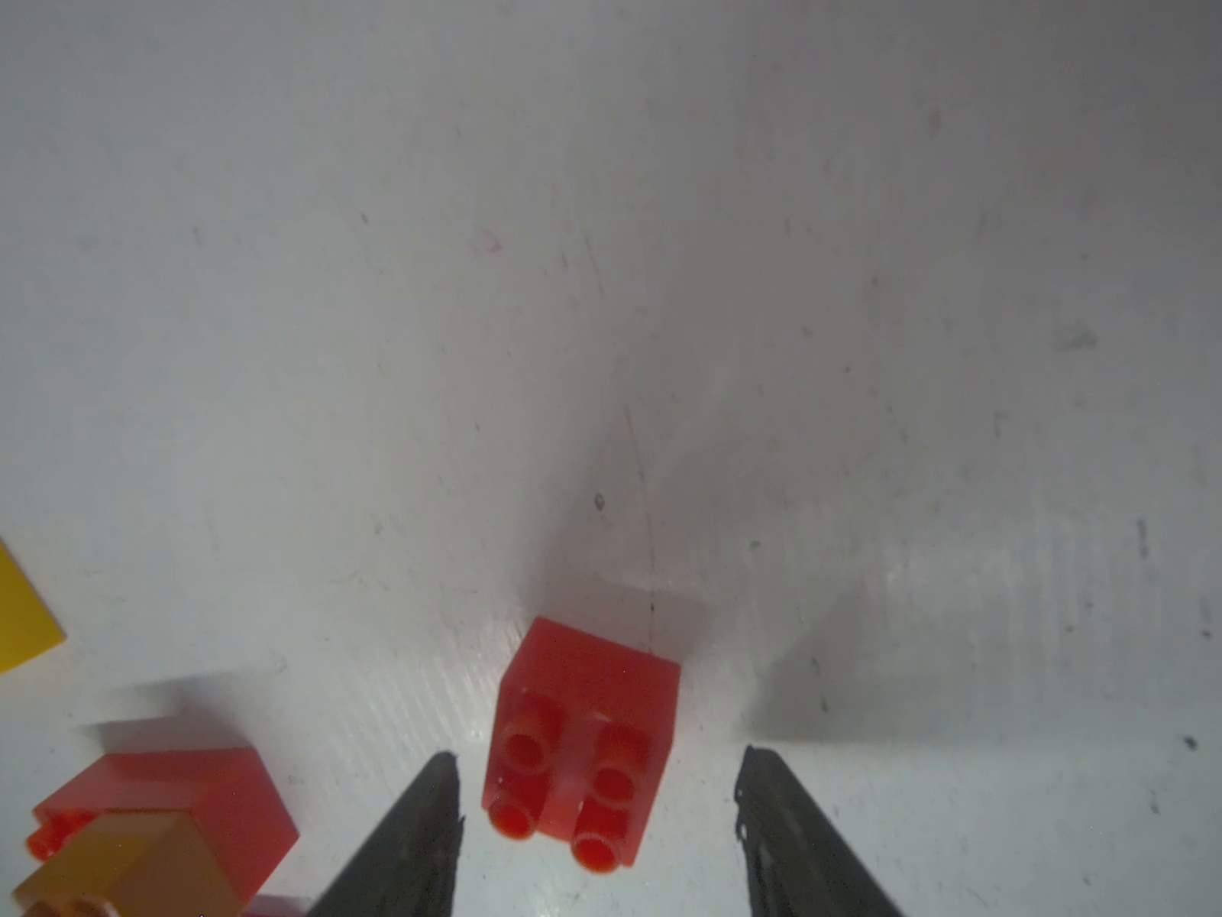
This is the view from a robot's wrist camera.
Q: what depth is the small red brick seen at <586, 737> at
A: 8.8 cm.
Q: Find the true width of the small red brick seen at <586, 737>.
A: 3.0 cm.
